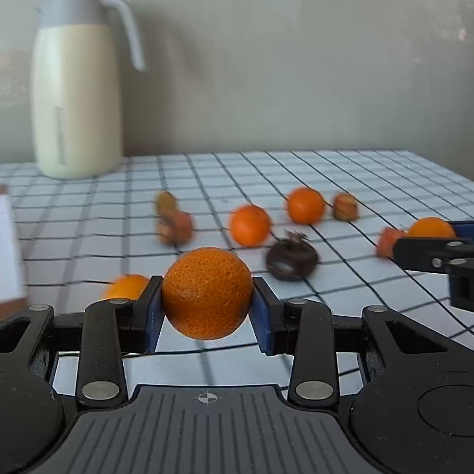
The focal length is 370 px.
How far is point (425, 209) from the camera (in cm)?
42.3
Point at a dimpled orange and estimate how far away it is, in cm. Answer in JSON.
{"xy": [206, 288], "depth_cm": 12.6}
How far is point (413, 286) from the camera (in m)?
0.270
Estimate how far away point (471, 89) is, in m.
0.740
